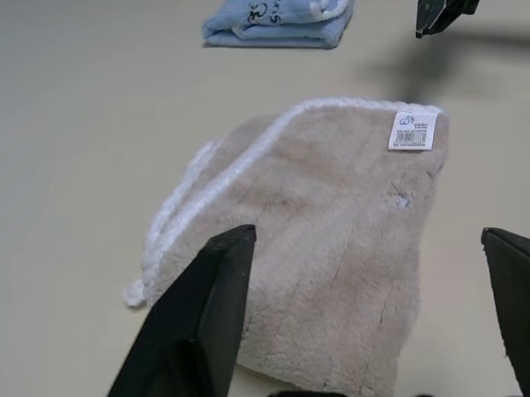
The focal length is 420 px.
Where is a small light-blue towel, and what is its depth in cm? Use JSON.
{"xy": [298, 10], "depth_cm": 44.6}
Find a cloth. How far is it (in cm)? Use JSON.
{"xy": [338, 204], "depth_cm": 23.6}
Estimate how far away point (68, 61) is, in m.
0.541
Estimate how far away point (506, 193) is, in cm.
27.7
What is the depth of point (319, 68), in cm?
43.7
